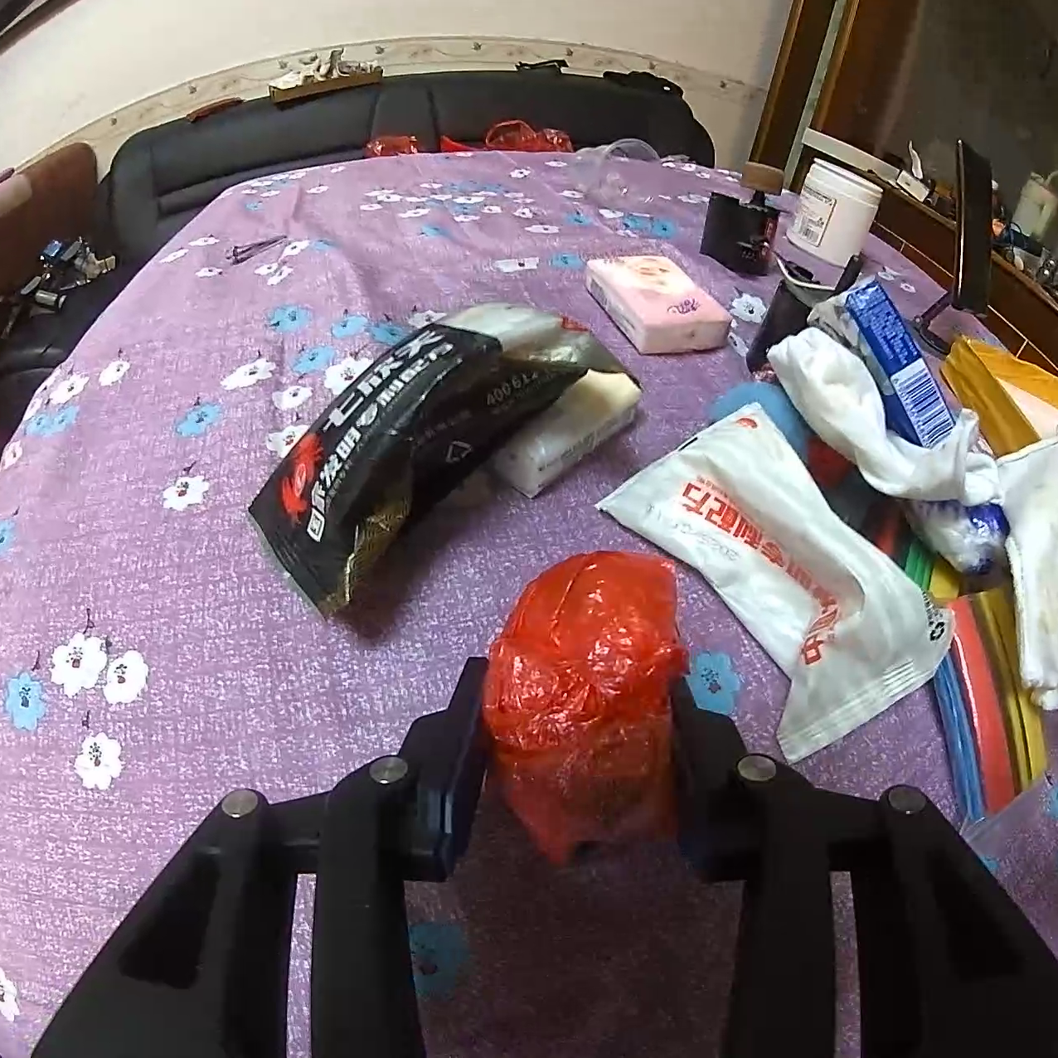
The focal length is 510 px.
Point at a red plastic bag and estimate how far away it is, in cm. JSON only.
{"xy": [585, 655], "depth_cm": 9.8}
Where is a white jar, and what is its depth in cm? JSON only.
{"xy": [839, 202], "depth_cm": 38.5}
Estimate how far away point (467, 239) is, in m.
0.318
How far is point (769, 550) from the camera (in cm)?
15.9
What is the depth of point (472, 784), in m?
0.083
